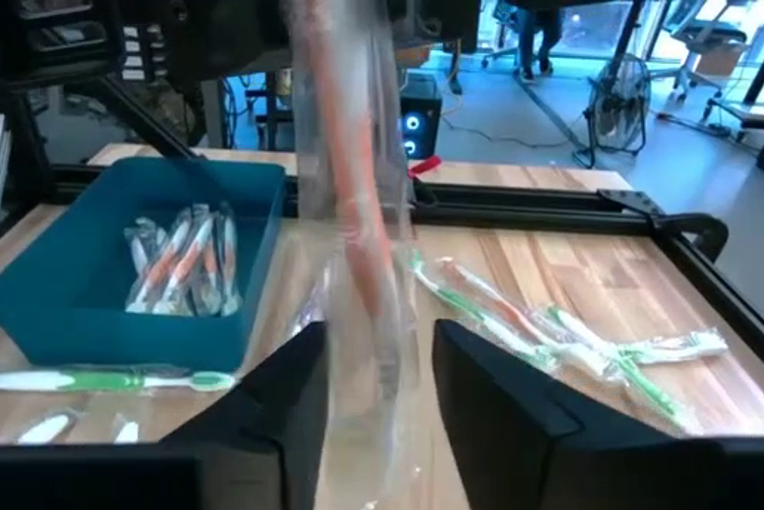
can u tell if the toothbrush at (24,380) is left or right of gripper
Confirmed: left.
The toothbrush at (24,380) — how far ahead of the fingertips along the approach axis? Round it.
Looks like 8 in.
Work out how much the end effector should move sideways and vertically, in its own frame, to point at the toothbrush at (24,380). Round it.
Move 10 in to the left and 6 in down.
